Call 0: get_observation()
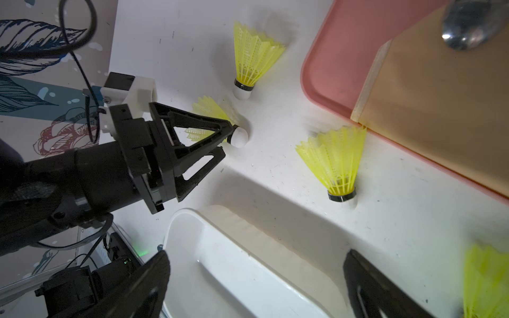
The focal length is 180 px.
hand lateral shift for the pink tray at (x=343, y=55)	9.2 cm to the right
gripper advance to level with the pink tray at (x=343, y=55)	14.9 cm
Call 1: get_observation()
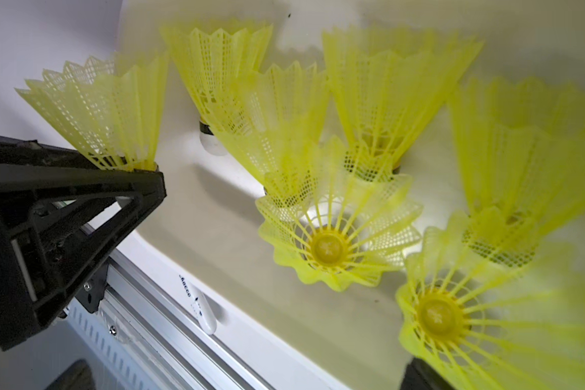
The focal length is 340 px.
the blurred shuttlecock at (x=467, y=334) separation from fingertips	10.4 cm
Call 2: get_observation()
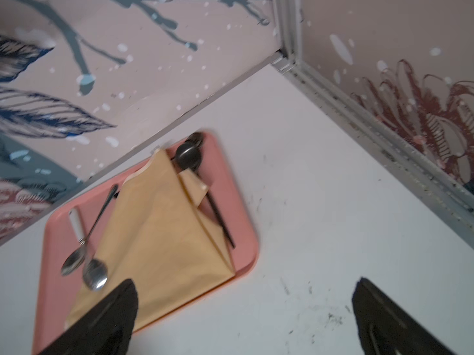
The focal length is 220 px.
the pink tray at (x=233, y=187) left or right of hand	left
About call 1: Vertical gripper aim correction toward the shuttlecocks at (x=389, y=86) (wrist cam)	up
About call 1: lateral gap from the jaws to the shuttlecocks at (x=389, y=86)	6.3 cm to the right
